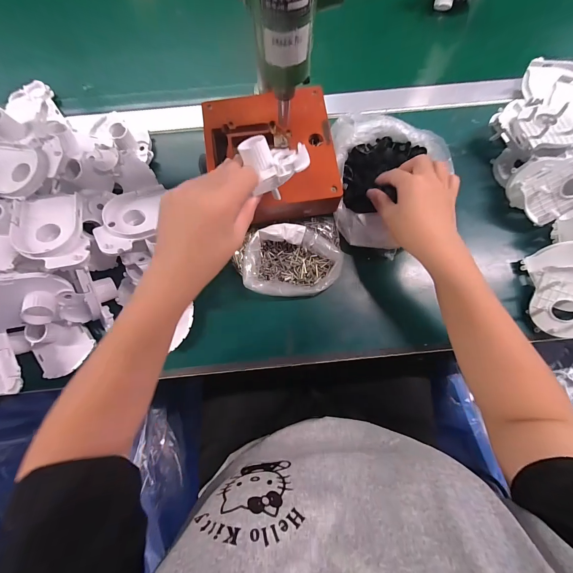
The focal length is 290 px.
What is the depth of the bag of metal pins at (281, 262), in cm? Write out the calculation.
Edges: (233, 257), (343, 257)
Physical size ≈ 14.0 cm
Size in pixels = 343 − 233 = 110 px
Distance = focal length × physical size ÷ size in pixels = 290 × 14.0 ÷ 110 = 36.9 cm
